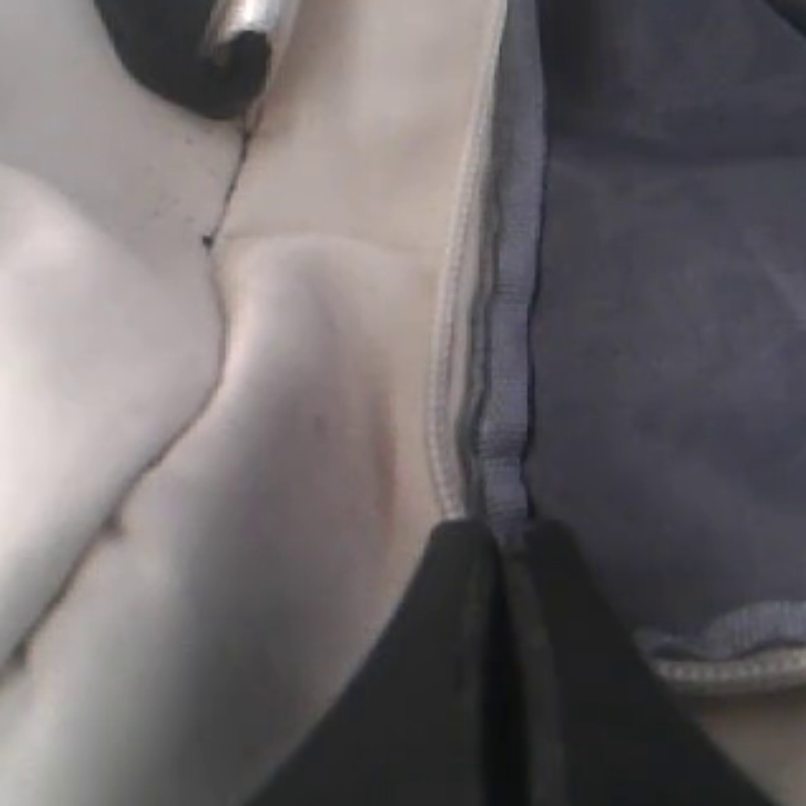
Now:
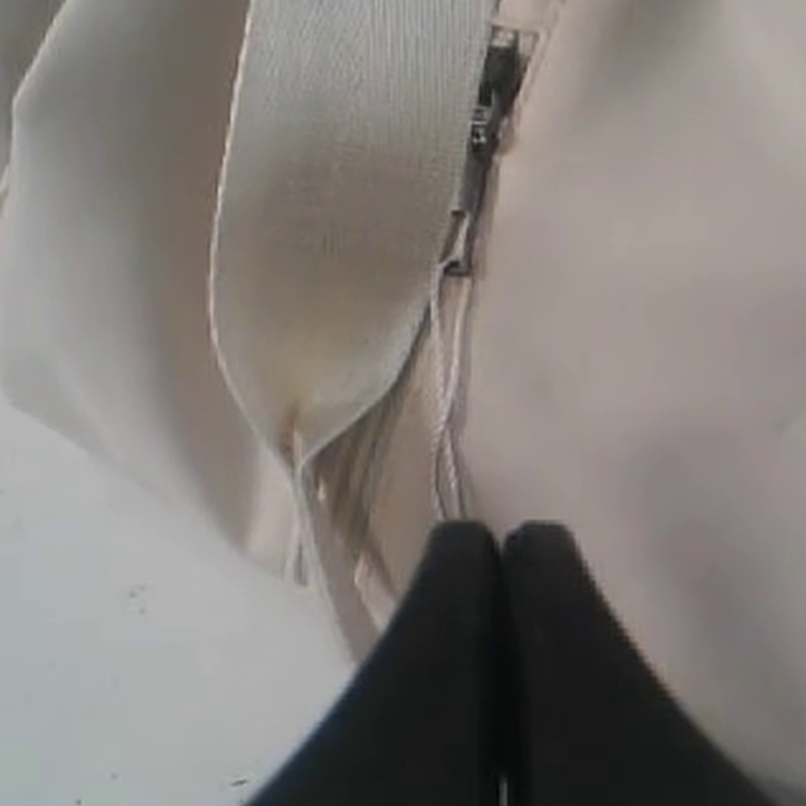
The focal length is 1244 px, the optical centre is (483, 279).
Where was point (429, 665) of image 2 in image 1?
on the gripper
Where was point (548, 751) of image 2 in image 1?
on the gripper
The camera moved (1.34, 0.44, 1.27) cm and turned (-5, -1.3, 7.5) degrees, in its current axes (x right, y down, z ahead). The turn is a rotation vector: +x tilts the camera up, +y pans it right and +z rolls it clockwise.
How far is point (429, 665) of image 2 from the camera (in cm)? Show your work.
In image 1: it moves with the camera, so can't triangulate
Estimated depth ≈ 8.9 cm
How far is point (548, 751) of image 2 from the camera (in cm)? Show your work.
In image 1: it moves with the camera, so can't triangulate
Estimated depth ≈ 7.9 cm
